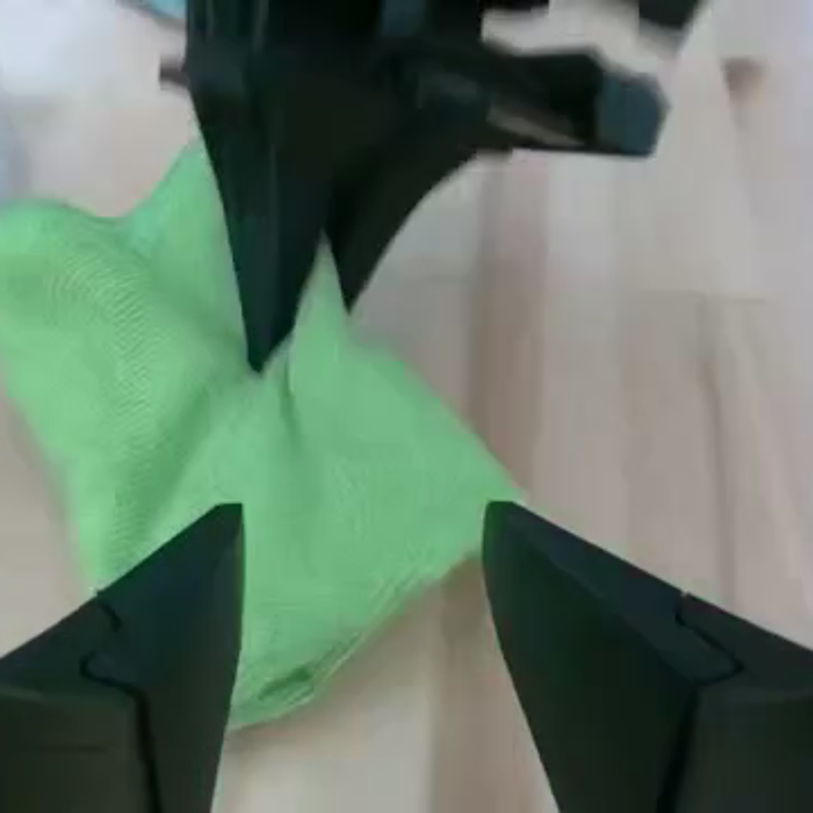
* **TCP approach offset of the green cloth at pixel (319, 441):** 6.2 cm.
